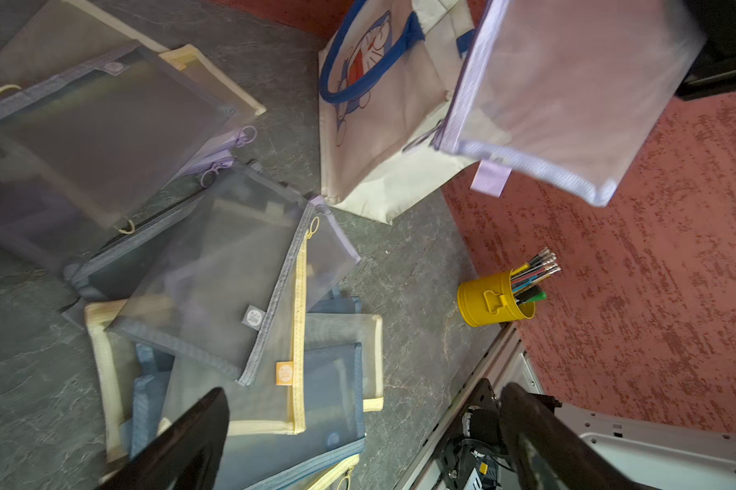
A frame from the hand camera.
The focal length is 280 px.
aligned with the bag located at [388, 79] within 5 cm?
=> No.
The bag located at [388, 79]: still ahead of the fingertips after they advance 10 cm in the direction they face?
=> Yes.
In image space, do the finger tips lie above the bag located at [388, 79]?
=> No.
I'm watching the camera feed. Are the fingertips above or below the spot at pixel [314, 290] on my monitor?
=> Below.
